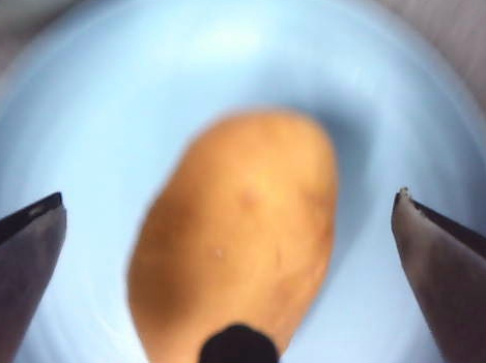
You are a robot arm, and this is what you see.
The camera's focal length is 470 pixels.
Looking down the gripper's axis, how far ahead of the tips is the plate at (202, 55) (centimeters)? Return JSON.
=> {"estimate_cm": 7.9}
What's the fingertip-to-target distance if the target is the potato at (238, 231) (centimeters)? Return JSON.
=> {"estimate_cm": 0.8}
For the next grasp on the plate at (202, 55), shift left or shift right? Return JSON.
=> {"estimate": "left"}
